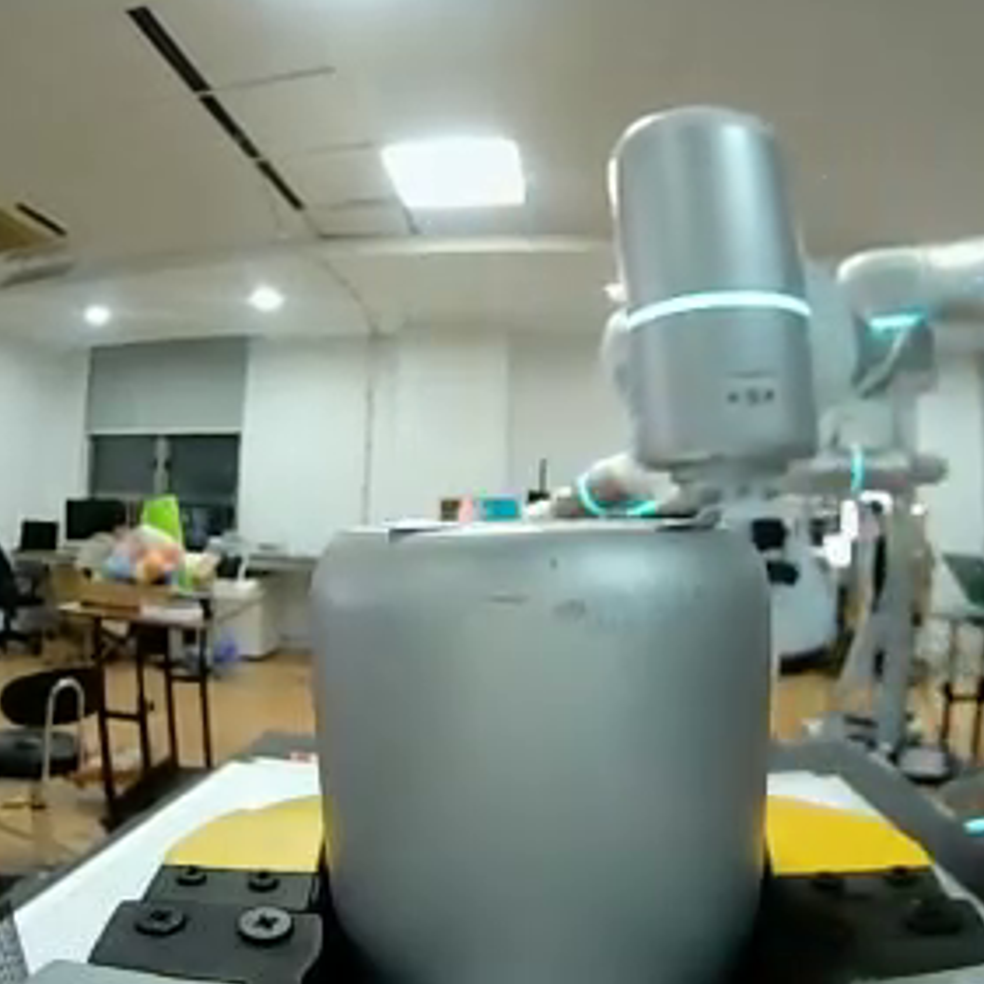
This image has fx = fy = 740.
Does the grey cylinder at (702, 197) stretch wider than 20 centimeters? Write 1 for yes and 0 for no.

0

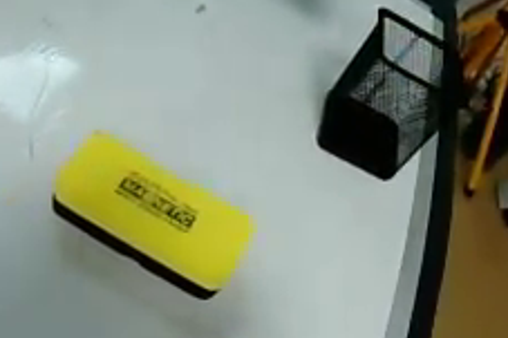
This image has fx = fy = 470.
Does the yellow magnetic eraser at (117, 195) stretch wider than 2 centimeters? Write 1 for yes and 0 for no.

1

